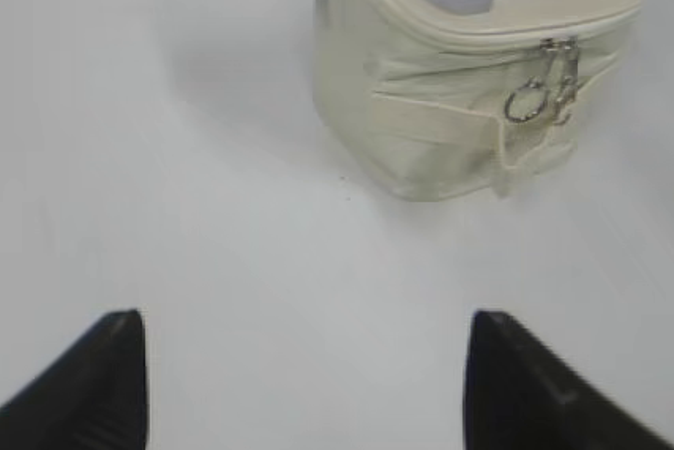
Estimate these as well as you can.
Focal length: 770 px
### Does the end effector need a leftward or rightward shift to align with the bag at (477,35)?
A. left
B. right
B.

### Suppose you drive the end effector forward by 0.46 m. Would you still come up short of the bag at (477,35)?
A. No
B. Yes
A.

